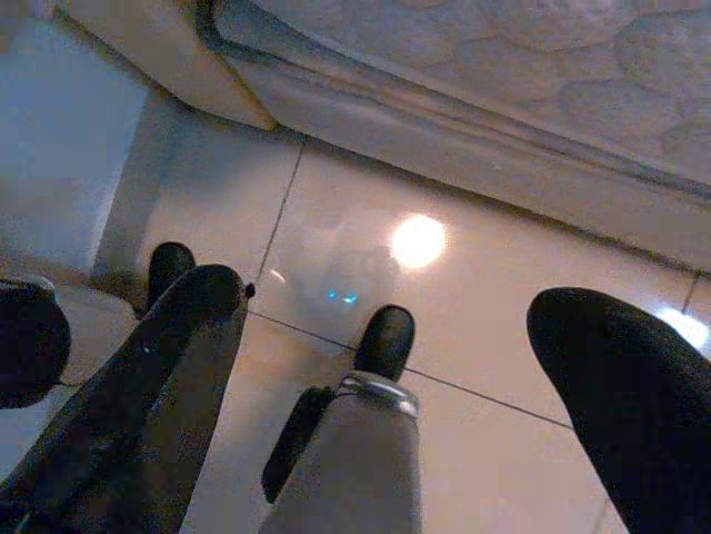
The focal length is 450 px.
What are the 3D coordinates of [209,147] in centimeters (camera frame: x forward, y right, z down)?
(64.1, -20.3, -16.7)

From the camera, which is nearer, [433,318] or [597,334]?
[597,334]

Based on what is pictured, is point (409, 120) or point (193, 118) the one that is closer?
point (409, 120)

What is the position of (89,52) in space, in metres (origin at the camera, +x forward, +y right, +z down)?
(0.454, -0.264, -0.213)

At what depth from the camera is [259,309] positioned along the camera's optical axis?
2.132 ft

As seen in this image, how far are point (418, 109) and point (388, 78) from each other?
1.46 inches

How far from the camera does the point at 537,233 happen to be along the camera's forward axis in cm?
61.3

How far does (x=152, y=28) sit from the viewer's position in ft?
1.164

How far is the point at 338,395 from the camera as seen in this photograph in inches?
12.25

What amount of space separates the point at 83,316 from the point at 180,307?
40.0 centimetres

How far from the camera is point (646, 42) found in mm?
201

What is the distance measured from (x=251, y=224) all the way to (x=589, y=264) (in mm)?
468

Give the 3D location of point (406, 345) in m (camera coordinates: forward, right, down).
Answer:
(0.621, 0.072, 0.109)

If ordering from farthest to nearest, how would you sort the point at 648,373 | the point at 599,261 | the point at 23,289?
1. the point at 599,261
2. the point at 23,289
3. the point at 648,373

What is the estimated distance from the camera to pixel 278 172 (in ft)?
2.087

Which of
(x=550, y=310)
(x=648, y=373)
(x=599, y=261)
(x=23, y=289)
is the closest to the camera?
(x=648, y=373)

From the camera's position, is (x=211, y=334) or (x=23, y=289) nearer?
(x=211, y=334)

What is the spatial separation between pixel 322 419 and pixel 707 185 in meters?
0.319

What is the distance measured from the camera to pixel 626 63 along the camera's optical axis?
0.720 ft

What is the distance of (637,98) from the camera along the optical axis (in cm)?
24.6

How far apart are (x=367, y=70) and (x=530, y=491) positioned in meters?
0.600

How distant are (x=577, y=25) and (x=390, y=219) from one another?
1.410 feet

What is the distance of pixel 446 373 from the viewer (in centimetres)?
63.5
